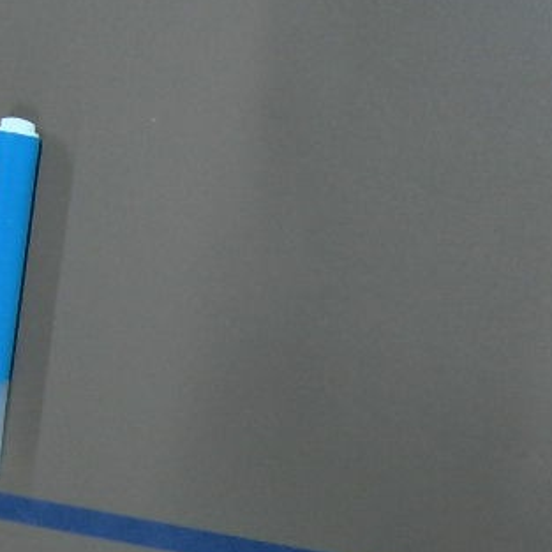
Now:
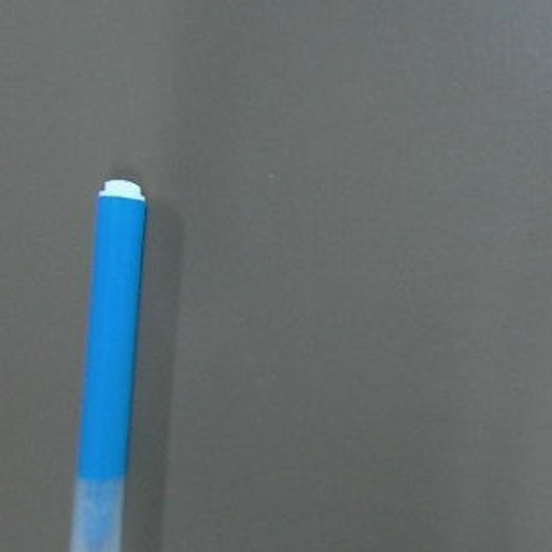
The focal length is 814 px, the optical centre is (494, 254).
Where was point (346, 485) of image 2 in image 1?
[202, 402]
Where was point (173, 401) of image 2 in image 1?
[55, 315]
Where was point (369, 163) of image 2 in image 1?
[242, 108]
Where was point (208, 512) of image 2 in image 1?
[80, 416]
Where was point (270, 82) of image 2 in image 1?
[157, 27]
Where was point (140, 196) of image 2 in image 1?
[33, 133]
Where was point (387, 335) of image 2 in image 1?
[247, 270]
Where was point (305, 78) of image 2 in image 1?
[189, 25]
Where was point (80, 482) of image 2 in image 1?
out of view
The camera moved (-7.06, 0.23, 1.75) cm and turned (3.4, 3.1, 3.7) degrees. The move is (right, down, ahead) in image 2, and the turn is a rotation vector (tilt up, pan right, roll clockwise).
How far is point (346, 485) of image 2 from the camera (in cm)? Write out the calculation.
Match in image 1: (202, 402)
Lens distortion: small
Corrected for the turn = (202, 402) rotated by (-3.4, -3.1, -3.7) degrees = (159, 477)
Parallax in x = 159 − 346 = -187 px
Pixels from centre = 159 − 494 = -335 px
Depth = (focal length × move right − pixels from centre × move ahead) ÷ parallax = (814 × (-7.06) − (-335) × 1.75) ÷ (-187) = (-5746.84 − (-586.25)) ÷ (-187) = -5160.59 ÷ (-187) = 27.6 cm
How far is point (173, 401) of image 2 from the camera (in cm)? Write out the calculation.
Match in image 1: (55, 315)
Lens distortion: small
Corrected for the turn = (55, 315) rotated by (-3.4, -3.1, -3.7) degrees = (0, 397)
Parallax in x = 0 − 173 = -173 px
Pixels from centre = 0 − 494 = -494 px
Depth = (focal length × move right − pixels from centre × move ahead) ÷ parallax = (814 × (-7.06) − (-494) × 1.75) ÷ (-173) = (-5746.84 − (-864.5)) ÷ (-173) = -4882.34 ÷ (-173) = 28.2 cm
